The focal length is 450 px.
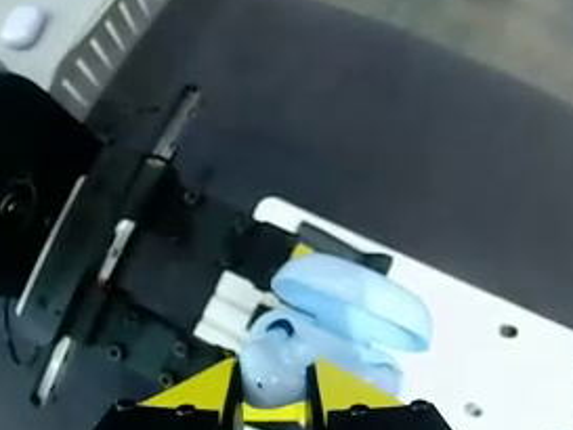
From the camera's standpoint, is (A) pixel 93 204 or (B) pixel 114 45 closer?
(A) pixel 93 204

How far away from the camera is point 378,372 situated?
121 mm

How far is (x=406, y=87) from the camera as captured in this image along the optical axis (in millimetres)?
334

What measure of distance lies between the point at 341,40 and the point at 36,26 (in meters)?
0.31

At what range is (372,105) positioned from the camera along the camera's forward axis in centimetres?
33.2

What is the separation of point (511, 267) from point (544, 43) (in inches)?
44.27

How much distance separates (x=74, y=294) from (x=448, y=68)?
12.69 inches

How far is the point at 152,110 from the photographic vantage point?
1.131 ft

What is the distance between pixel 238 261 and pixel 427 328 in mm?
64

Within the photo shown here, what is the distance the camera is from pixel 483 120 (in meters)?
0.32

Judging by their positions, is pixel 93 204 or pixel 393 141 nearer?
pixel 93 204

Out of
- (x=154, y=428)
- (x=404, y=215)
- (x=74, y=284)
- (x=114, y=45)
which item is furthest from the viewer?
(x=114, y=45)

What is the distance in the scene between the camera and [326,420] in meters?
0.08

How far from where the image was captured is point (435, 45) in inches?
13.49

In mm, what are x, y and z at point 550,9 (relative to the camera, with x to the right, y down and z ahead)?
(829, -644, 1107)

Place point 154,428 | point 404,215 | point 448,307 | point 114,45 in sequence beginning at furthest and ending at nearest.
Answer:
point 114,45
point 404,215
point 448,307
point 154,428

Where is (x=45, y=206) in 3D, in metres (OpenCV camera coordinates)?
(-0.079, -0.002, 0.131)

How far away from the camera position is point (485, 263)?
0.971 ft

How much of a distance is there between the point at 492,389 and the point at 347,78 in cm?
25.8

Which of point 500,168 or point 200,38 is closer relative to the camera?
point 500,168

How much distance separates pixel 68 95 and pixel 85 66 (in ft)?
0.09

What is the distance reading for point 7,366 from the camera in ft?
0.99

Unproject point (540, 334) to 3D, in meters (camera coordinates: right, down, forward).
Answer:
(0.181, 0.087, 0.273)
